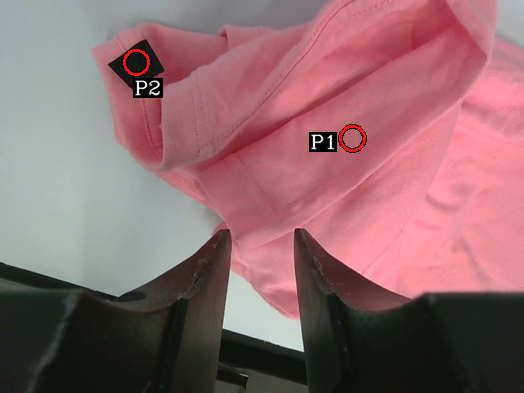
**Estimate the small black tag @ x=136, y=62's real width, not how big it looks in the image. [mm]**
19mm

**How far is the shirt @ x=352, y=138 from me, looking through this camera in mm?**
147mm

